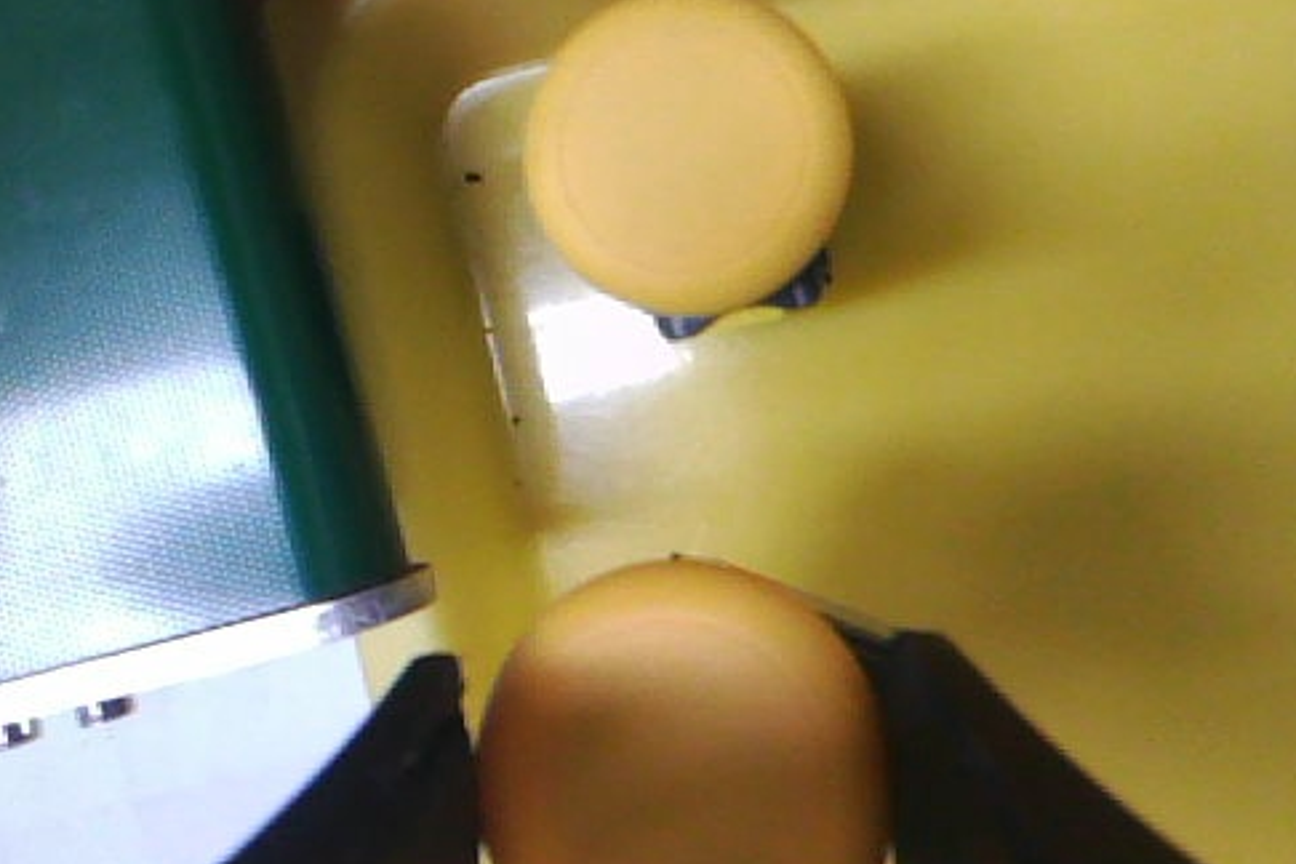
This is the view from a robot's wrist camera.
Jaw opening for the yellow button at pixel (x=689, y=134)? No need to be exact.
Approx. 4 centimetres
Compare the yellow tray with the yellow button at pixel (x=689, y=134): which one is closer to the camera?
The yellow button
